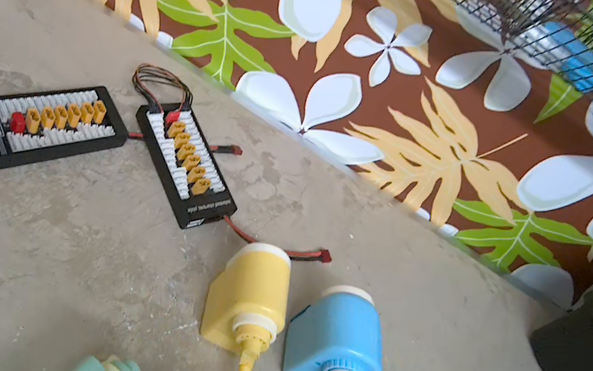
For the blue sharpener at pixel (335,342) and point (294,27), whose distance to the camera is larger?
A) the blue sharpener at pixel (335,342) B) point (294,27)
B) point (294,27)
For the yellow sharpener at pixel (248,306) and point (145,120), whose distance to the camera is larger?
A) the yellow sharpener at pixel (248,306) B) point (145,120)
B) point (145,120)
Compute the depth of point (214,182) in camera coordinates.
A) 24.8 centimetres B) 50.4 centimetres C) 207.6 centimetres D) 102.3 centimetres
B) 50.4 centimetres
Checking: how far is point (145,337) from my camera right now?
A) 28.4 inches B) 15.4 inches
B) 15.4 inches
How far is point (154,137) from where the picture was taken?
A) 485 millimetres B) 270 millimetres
A) 485 millimetres
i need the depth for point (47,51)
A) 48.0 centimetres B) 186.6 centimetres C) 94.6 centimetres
A) 48.0 centimetres
